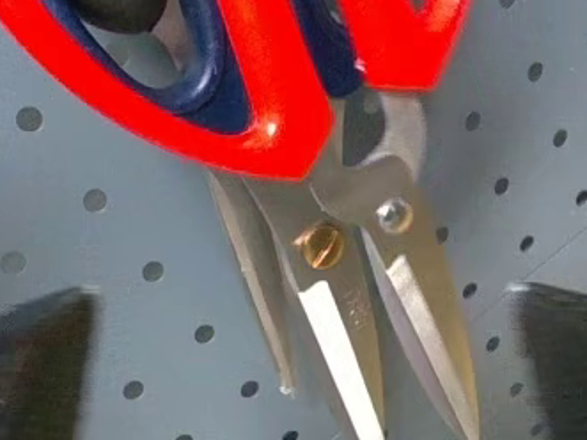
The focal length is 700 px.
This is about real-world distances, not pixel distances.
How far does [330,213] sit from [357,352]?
0.039 metres

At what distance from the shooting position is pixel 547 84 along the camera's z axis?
0.205 metres

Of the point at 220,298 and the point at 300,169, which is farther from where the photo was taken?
the point at 220,298

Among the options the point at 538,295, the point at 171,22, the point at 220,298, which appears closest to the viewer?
the point at 538,295

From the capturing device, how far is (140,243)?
169 mm

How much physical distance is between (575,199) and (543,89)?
40 mm

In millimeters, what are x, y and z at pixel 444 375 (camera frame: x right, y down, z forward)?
(35, 37, 165)

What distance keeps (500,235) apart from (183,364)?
0.104m

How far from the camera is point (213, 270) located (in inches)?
7.07

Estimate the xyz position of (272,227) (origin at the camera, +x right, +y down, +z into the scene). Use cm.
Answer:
(-0.5, 0.2, 14.5)

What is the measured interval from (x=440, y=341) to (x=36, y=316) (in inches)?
3.98

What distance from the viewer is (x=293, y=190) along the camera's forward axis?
5.53 inches

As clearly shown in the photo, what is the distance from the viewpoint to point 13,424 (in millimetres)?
66

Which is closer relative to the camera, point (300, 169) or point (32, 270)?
point (300, 169)

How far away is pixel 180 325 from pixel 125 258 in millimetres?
25

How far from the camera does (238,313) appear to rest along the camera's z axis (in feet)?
0.613

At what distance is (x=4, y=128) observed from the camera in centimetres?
14.7

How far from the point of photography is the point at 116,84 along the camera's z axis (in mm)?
105

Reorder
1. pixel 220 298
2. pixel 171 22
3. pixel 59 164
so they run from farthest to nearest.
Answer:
pixel 220 298
pixel 59 164
pixel 171 22

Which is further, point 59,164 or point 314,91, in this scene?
point 59,164

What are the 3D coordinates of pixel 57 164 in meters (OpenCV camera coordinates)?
(-0.053, -0.013, 0.155)

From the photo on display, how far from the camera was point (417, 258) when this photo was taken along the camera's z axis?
15.1cm

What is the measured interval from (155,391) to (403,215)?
3.37 inches
